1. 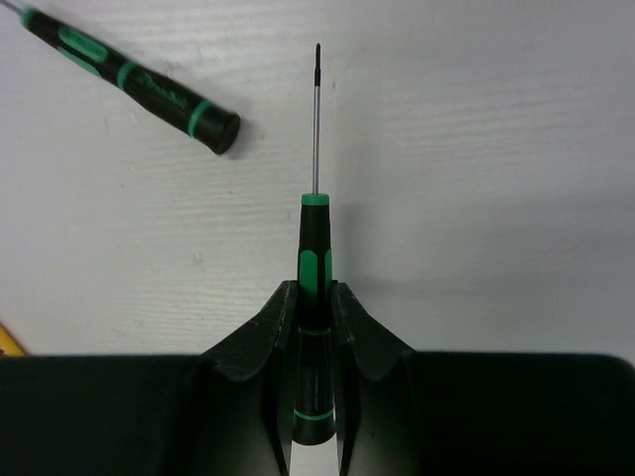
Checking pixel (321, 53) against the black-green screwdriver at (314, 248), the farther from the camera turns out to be pixel (321, 53).
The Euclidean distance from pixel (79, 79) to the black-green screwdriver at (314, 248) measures 13.0 centimeters.
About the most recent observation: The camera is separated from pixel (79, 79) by 16.8 centimeters.
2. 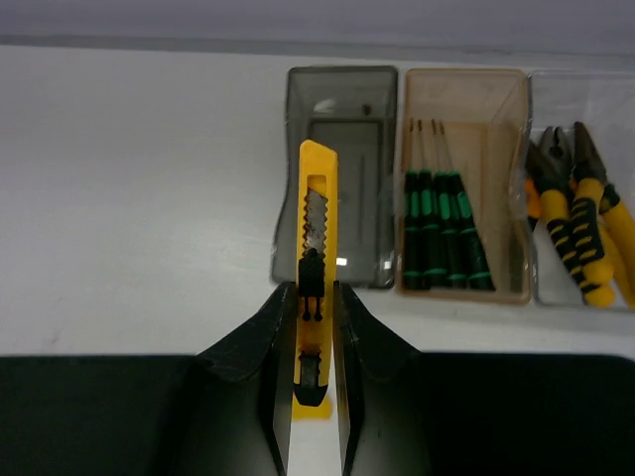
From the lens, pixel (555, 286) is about 29.3 centimeters away.
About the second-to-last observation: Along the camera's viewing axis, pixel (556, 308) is 16.8 centimeters out.
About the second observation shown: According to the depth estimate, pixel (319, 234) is 13.2 centimeters from the camera.
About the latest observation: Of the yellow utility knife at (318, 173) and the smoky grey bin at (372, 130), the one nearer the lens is the yellow utility knife.
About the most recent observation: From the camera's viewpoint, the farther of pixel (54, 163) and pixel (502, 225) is pixel (54, 163).
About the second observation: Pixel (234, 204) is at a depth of 33.7 centimeters.
